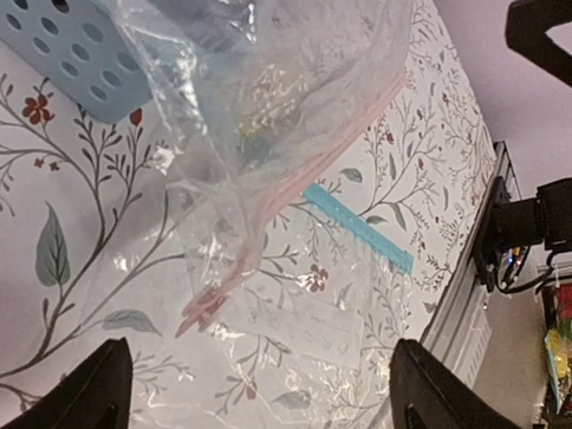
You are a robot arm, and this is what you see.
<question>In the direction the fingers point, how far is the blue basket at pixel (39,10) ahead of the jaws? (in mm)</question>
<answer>Approx. 61 millimetres.</answer>
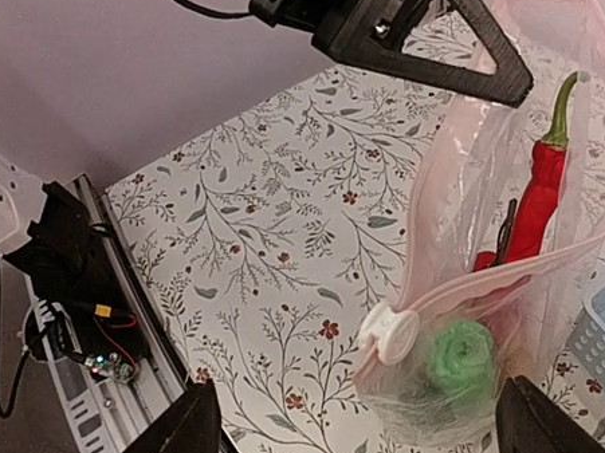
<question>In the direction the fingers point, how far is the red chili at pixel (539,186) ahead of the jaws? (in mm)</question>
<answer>Approx. 153 millimetres.</answer>
